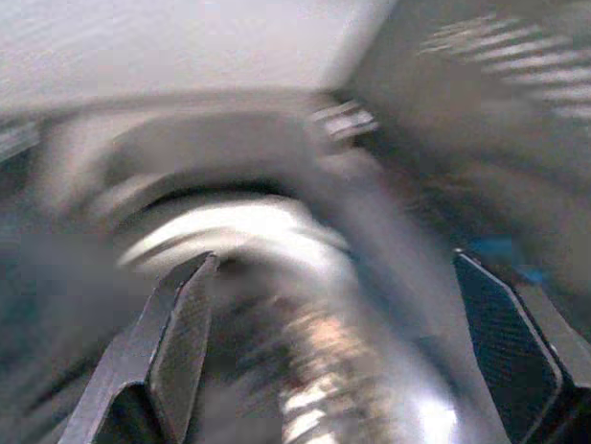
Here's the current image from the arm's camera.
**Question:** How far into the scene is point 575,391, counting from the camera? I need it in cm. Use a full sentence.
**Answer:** Looking through the camera, point 575,391 is about 6.3 cm away.

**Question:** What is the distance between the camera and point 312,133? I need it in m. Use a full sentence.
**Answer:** Point 312,133 lies at roughly 0.400 m from the camera.

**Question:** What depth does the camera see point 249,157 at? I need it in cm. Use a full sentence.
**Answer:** Point 249,157 is at a depth of 39.7 cm.

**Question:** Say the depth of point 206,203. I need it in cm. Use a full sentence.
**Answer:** Point 206,203 sits 41.8 cm from the camera.

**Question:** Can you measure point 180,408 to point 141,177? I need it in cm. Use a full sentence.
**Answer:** The straight-line distance between point 180,408 and point 141,177 is 30.0 cm.

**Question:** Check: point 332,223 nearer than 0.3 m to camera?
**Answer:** No.

